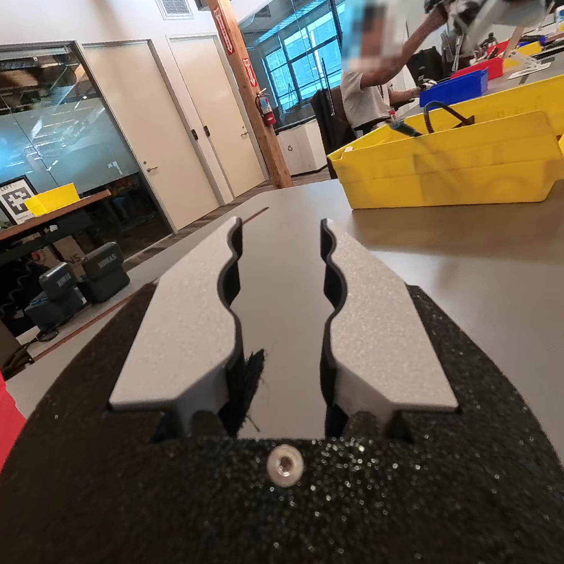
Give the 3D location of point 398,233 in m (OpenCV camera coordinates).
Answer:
(0.152, -0.066, 0.396)

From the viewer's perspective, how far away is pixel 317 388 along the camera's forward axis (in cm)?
23.5

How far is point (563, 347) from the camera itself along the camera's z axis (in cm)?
19.4

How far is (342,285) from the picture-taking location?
0.096 metres

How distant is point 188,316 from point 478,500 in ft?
0.223

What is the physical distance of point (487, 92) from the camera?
1413mm

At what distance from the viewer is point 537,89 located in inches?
16.25

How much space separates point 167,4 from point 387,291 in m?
5.567

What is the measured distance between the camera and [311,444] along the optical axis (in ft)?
0.182

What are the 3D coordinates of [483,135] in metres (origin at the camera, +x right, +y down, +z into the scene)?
(0.223, -0.163, 0.325)

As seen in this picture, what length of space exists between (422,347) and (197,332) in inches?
2.17

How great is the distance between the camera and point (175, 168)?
424.3cm

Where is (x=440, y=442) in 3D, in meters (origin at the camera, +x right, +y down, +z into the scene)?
(0.029, 0.029, 0.060)

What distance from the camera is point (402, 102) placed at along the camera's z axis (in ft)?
6.548

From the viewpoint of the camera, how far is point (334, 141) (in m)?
2.109

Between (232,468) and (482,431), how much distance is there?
0.152 ft
